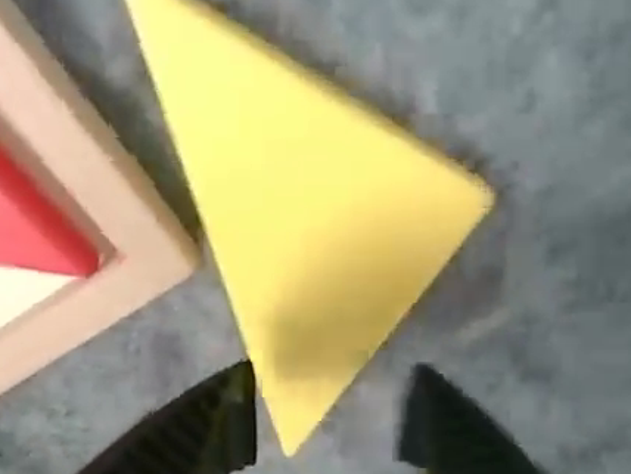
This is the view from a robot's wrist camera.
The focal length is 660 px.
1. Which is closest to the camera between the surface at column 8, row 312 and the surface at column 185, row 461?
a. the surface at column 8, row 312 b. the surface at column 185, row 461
b
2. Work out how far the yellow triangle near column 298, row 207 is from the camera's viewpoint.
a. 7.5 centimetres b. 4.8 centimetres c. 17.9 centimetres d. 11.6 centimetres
d
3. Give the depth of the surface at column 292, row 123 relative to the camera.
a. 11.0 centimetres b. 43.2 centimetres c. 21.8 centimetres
a
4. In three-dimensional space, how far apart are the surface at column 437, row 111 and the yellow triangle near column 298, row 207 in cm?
2.9 centimetres.
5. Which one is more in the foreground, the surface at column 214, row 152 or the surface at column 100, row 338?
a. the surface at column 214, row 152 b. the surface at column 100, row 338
a
